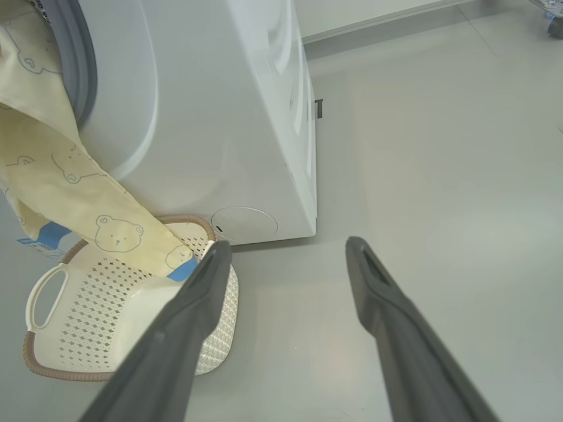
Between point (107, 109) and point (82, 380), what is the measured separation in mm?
325

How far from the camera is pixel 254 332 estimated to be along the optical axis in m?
0.470

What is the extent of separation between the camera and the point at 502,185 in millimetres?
500

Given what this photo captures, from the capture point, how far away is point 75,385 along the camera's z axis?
0.503m

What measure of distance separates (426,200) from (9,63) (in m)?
0.593

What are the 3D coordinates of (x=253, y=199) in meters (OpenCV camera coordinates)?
(-0.041, -0.017, 0.435)

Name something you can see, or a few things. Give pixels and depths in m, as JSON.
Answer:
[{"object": "fabric", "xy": [49, 159], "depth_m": 0.356}, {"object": "cream basket", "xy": [91, 328], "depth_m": 0.501}, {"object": "castor wheel", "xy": [562, 23], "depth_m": 0.661}, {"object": "white washing machine", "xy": [219, 117], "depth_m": 0.326}]

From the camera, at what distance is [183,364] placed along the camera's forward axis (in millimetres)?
68

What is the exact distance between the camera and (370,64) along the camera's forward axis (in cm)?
86.2

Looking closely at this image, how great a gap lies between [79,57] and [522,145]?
70.4cm

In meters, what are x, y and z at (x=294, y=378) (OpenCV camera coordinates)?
(0.019, 0.246, 0.407)

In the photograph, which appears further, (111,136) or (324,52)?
(324,52)

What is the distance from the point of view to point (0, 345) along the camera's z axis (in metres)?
0.619

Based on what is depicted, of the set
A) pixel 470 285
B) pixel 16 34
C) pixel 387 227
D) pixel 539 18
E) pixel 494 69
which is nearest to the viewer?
pixel 16 34

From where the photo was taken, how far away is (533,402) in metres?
0.311

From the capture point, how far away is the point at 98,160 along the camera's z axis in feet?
1.363

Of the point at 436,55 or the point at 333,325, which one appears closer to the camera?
the point at 333,325

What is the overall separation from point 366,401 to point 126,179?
44.6cm
